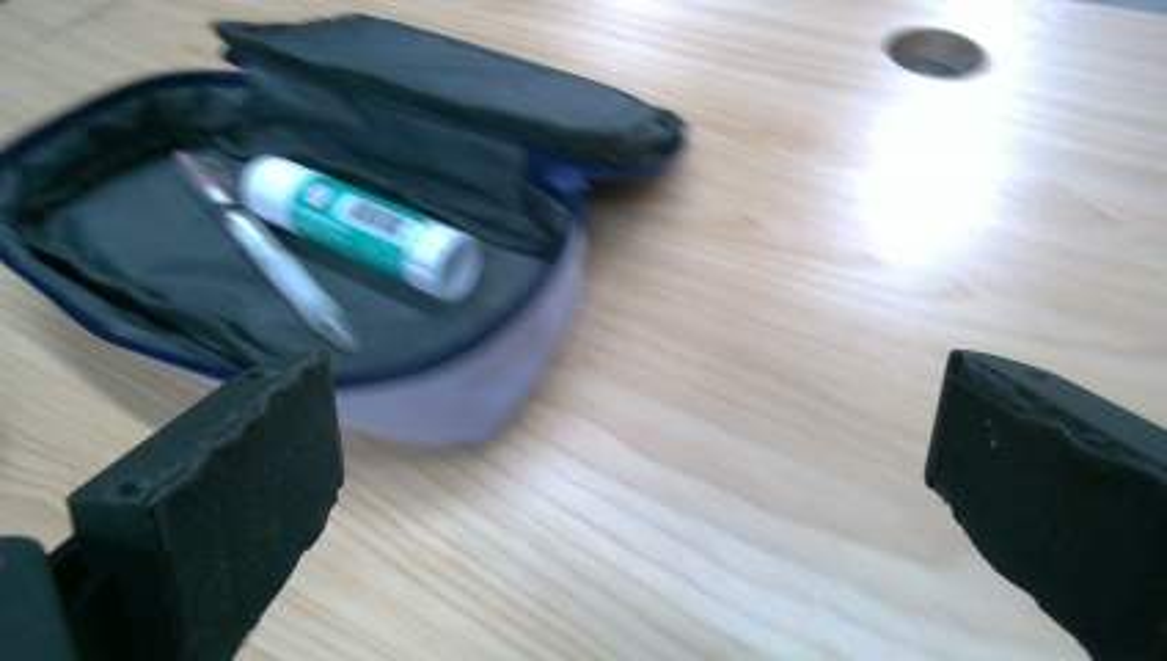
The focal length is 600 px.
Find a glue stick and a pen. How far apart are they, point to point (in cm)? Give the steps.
Glue stick: pixel (361, 229), depth ≈ 21.3 cm
Pen: pixel (268, 254), depth ≈ 22.7 cm
Difference in the image plane ≈ 4.2 cm
Depth difference = 22.7 − 21.3 = 1.4 cm
Straight-line distance = √(difference in the image plane² + depth difference²) = √(4.2² + 1.4²) = 4.4 cm
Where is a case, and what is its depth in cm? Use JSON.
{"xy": [455, 84], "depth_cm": 24.0}
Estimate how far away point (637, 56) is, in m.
0.323
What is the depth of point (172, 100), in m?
0.260
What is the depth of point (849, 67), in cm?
31.0
